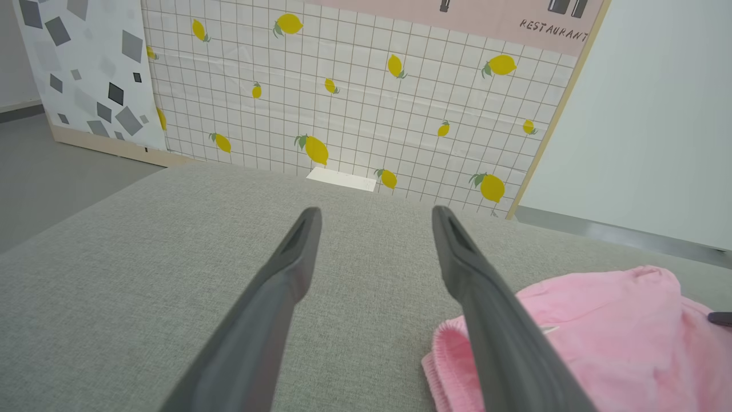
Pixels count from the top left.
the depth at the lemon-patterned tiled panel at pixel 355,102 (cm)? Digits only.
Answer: 83.0
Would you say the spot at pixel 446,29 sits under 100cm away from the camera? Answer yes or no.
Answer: Yes.
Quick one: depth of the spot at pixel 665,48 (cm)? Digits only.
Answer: 75.6
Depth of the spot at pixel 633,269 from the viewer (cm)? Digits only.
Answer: 32.8
